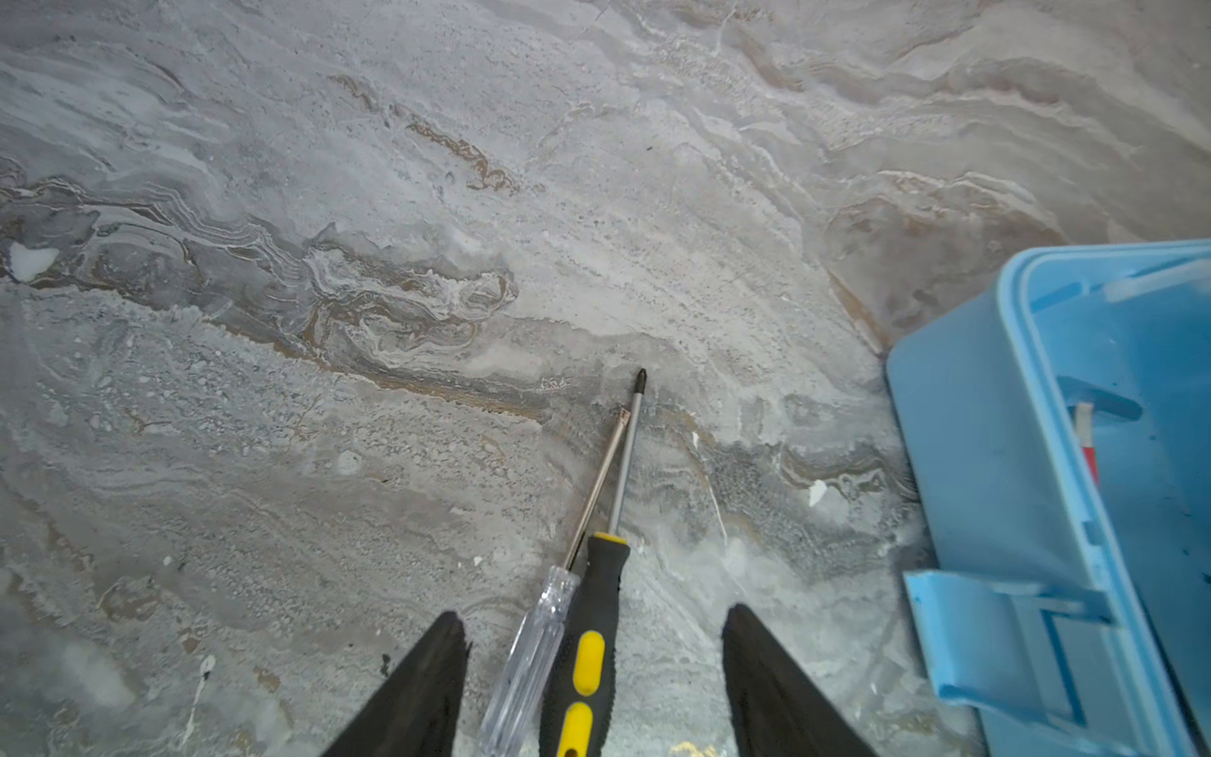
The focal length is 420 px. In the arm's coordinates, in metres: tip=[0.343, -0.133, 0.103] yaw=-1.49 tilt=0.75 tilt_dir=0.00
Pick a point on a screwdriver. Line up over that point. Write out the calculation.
Screwdriver: pixel (578, 705)
Where the gripper would land: (572, 584)
Offset right in the picture ≈ 0.001 m
Offset up in the picture ≈ -0.036 m
Picture right, in the arm's axes = (cos(yaw), sin(yaw)) = (cos(-1.49), sin(-1.49)) = (0.081, -0.997)
Picture up, in the arm's axes = (-sin(yaw), cos(yaw)) = (0.997, 0.081)
Move = offset right × picture right + offset up × picture up = 0.001 × (0.081, -0.997) + (-0.036) × (0.997, 0.081) = (-0.036, -0.004) m
New position = tip + move = (0.343, -0.133) + (-0.036, -0.004) = (0.307, -0.137) m
Length of the move = √((-0.036)² + (-0.004)²) = 0.036 m
Lined up already (within 0.02 m)? 0.036 ≥ 0.02, so no
